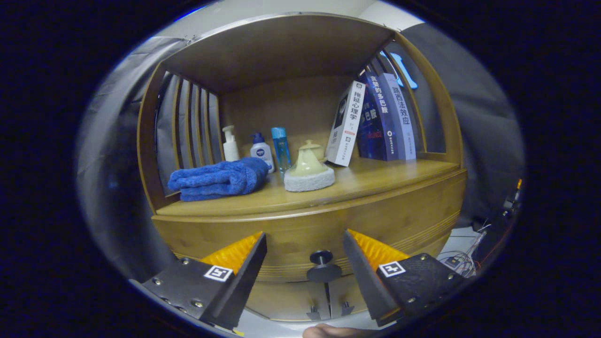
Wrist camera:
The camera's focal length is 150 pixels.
Query: Estimate the camera's range to the drawer at (301, 234). [m]
Result: 0.157
Query: What depth would a depth sensor at the camera report for the surface at (257, 89), in m?
Result: 0.461
Query: the depth at the wooden cabinet at (375, 211), in m?
Result: 0.156
Query: Can you tell how far the surface at (252, 109) is from the camera, in m?
Result: 0.475
Query: If you stretched a string from the wooden cabinet at (375, 211) straight to the drawer at (301, 234), how long would it be, in m?
Result: 0.088
Query: Looking at this photo, would you say the surface at (218, 269) is nearer to the camera than the surface at (350, 78)?
Result: yes
Query: For the surface at (222, 112) and the surface at (233, 250), which is farther from the camera?
Result: surface at (222, 112)
Query: camera to the surface at (295, 97) distance pls
[m]
Result: 0.473
